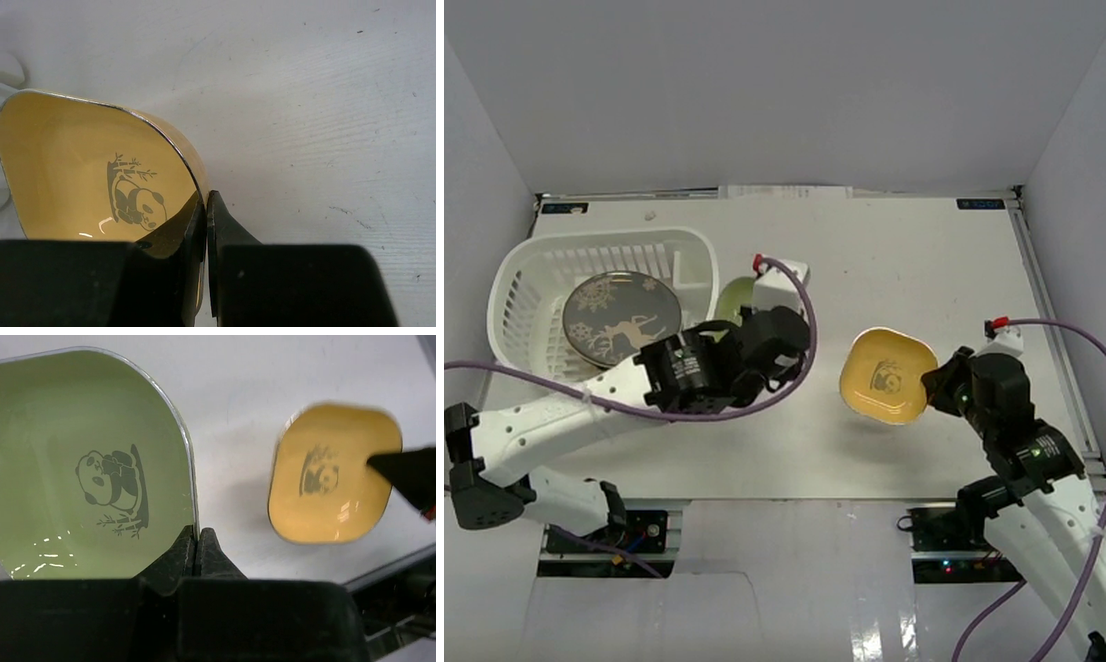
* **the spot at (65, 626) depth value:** 30 mm.
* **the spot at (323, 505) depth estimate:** 313 mm.
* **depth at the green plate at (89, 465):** 203 mm.
